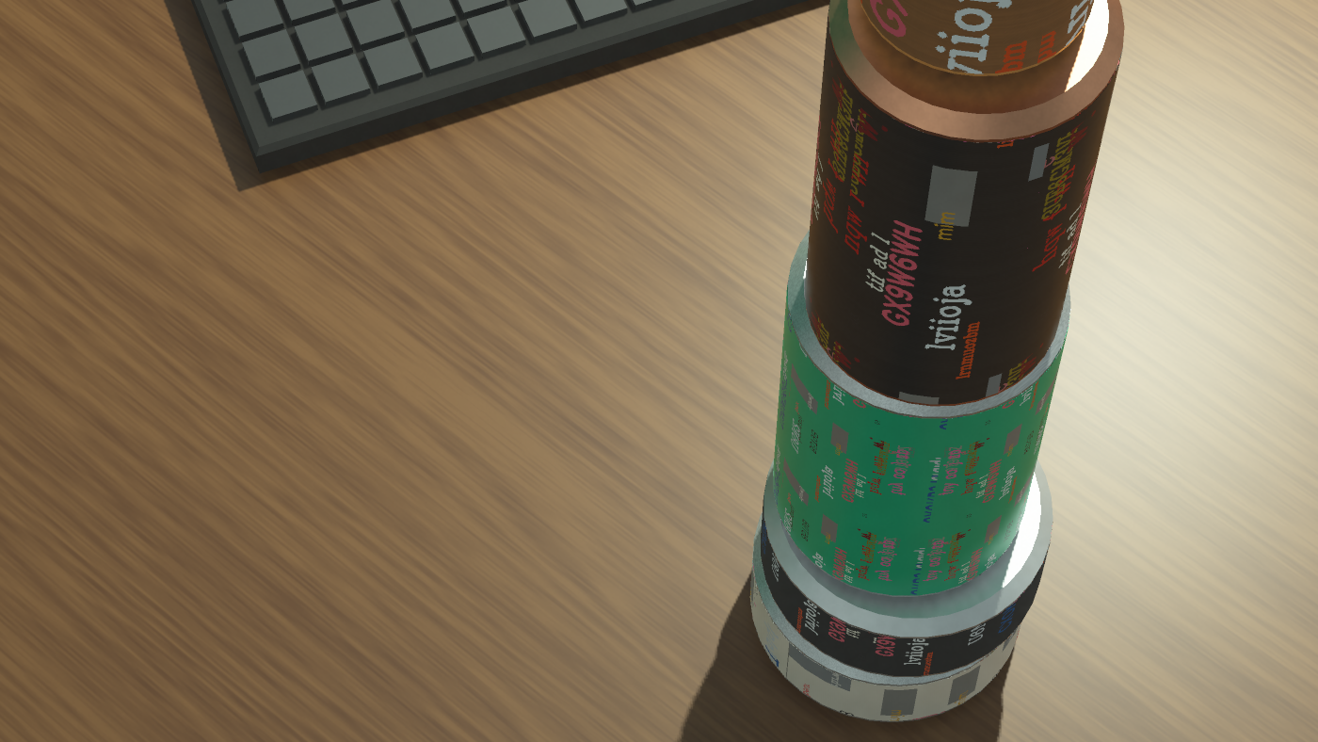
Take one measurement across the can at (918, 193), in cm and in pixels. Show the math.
True size ≈ 6.4 cm
Endpoints: (814, 185), (1086, 208)
Size in the image = √((1086 − 814)² + (208 − 185)²) = 273 px
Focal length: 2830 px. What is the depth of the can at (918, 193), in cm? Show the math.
Distance = focal length × true size ÷ size in the image = 2830 × 6.4 ÷ 273 = 66.3 cm
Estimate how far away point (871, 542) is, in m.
0.782
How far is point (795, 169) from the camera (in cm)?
97.4
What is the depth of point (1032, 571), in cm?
81.9
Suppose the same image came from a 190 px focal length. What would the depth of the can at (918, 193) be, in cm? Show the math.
Distance = focal length × true size ÷ size in the image = 190 × 6.4 ÷ 273 = 4.5 cm
